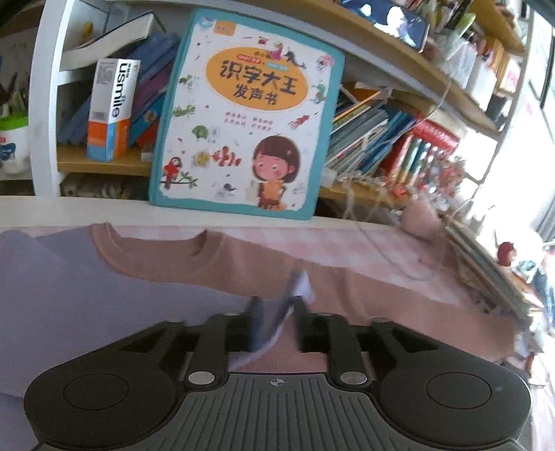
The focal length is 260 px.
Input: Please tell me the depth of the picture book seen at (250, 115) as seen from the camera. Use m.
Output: 0.321 m
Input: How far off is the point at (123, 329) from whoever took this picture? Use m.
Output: 0.153 m
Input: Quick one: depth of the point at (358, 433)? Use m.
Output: 0.040 m
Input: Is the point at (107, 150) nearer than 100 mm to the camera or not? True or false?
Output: False
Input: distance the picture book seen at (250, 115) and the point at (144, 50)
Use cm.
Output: 19.9 cm
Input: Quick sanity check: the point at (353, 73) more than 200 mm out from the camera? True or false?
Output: True
